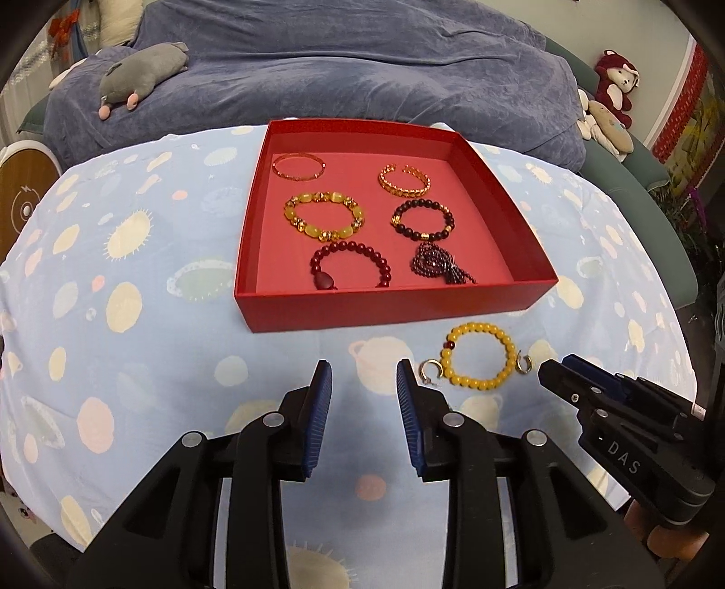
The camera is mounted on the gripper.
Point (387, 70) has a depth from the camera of 74.6 cm.
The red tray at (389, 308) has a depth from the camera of 18.0 cm.
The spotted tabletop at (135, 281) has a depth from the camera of 18.7 cm.
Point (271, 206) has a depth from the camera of 25.1 cm.
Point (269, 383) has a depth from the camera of 16.9 cm.
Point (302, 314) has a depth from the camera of 17.0 cm.
